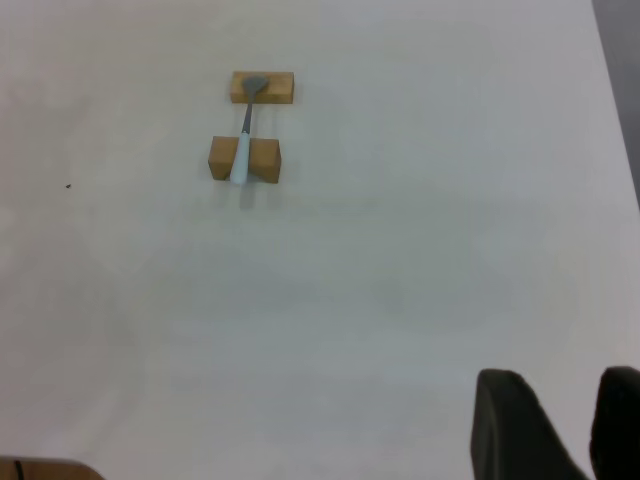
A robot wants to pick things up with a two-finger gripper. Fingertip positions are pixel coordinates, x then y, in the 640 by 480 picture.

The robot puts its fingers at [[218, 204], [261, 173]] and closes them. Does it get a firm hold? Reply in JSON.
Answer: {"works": false, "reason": "finger_hits_object"}

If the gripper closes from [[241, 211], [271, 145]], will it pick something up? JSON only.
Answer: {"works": true}

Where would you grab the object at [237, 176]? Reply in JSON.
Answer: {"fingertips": [[233, 211], [282, 145]]}

